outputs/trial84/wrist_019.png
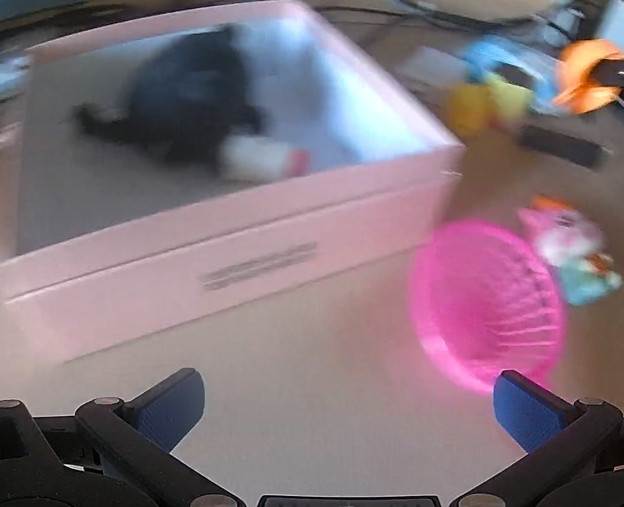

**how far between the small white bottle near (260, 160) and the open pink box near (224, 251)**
3.4 inches

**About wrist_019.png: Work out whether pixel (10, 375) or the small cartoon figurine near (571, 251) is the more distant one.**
The small cartoon figurine near (571, 251)

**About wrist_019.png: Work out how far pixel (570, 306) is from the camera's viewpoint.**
9.1 inches

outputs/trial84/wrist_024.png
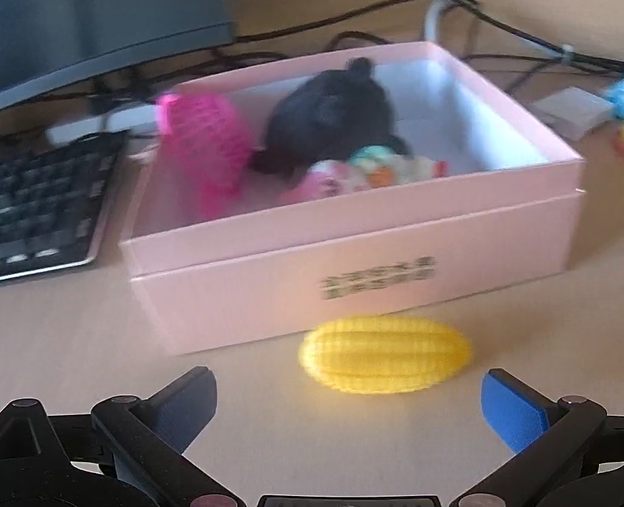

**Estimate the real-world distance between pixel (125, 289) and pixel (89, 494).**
8.0 inches

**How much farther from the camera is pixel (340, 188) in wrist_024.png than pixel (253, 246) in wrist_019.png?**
1.6 inches

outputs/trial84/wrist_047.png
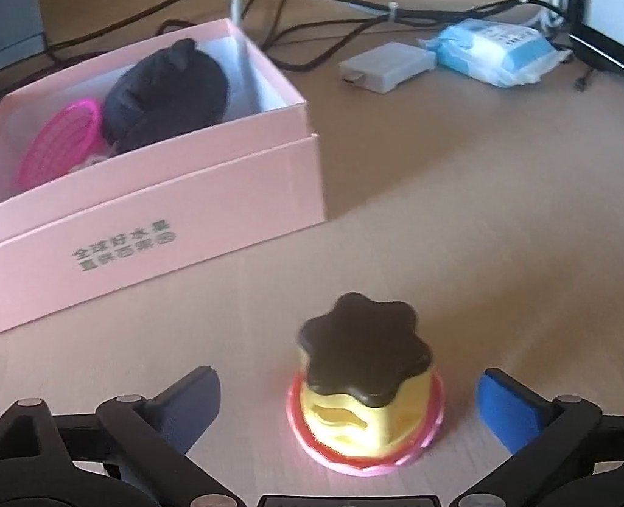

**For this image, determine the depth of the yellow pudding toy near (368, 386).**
4.7 inches

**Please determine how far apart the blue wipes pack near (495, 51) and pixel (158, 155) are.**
10.8 inches

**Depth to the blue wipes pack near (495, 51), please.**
12.4 inches

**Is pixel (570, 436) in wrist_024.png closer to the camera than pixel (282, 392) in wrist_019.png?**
Yep

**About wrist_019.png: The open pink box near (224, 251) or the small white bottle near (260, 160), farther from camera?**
The small white bottle

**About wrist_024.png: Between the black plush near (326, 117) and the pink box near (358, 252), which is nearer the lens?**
The pink box

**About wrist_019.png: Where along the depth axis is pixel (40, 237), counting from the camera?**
8.6 inches

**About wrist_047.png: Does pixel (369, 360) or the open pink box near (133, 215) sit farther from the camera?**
The open pink box near (133, 215)

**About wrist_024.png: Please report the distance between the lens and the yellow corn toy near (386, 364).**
6.6 inches

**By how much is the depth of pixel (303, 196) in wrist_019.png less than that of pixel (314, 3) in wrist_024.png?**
8.8 inches

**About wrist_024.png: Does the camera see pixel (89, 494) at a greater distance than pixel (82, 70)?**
Nope

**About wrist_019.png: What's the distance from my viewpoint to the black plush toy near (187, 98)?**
8.5 inches

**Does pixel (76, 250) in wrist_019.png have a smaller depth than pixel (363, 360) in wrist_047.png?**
Nope

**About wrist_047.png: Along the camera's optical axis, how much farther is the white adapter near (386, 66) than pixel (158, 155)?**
6.5 inches

